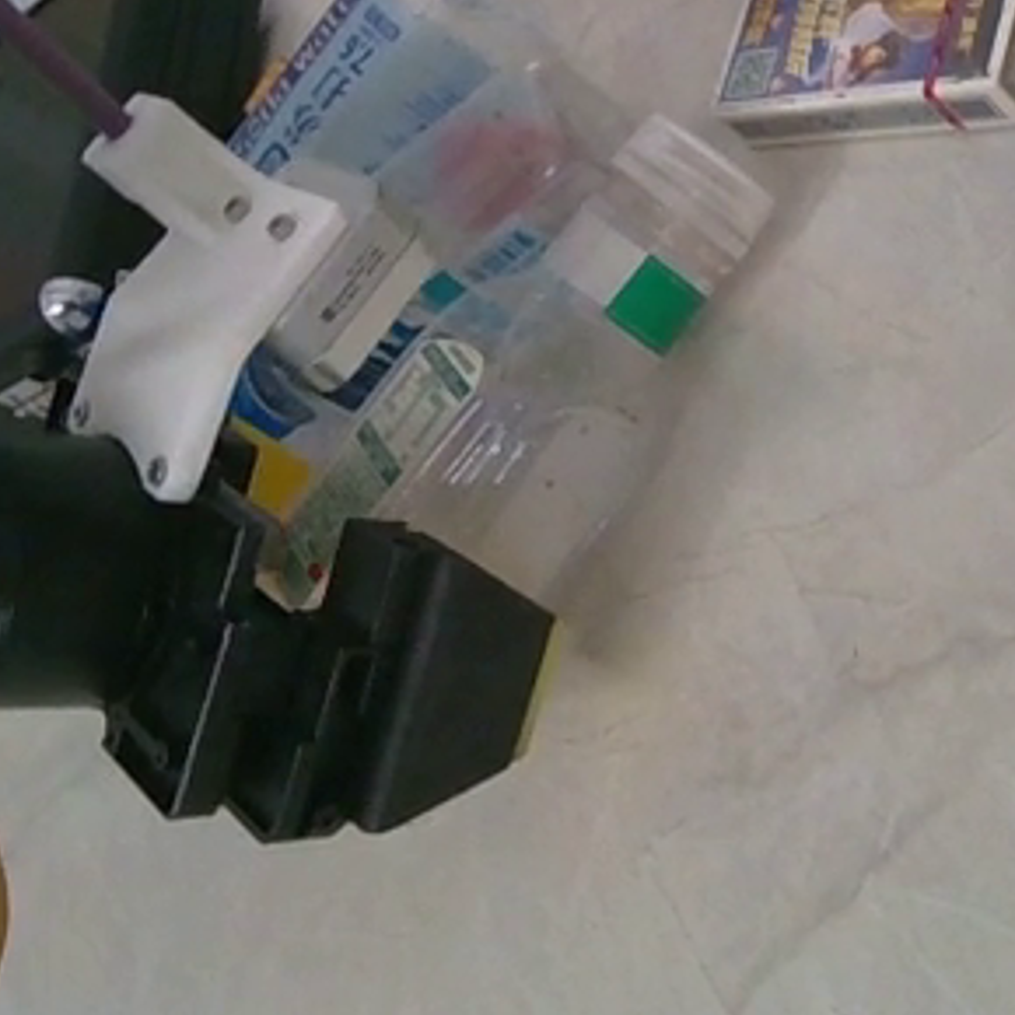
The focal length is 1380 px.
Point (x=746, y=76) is 19 mm above the tabletop.
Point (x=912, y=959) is 0 mm above the tabletop.
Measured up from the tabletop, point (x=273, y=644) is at 93 mm.
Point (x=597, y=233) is 46 mm above the tabletop.
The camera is 252 mm above the tabletop.
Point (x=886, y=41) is 19 mm above the tabletop.
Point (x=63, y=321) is 60 mm above the tabletop.
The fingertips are 175 mm off the tabletop.
